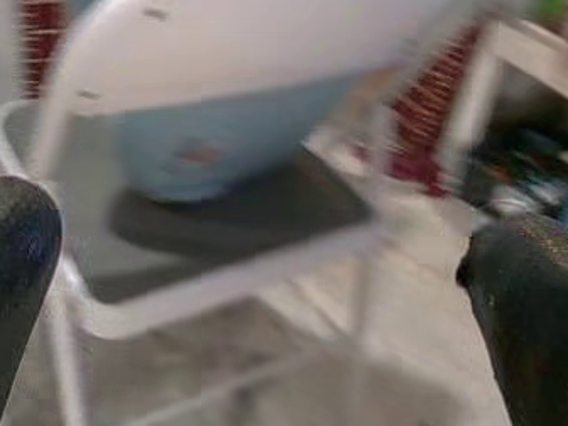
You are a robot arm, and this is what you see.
(1) Estimate the camera's range to point column 242, row 393.
[a] 0.481 m [b] 1.034 m
Solution: [b]
(2) Between point column 173, row 51 and point column 193, row 22, how far is it?
Solution: 0.030 m
(3) Which lies at a shorter distance from the camera: point column 526, row 425 or point column 173, row 51?
[a] point column 526, row 425 [b] point column 173, row 51
Solution: [a]
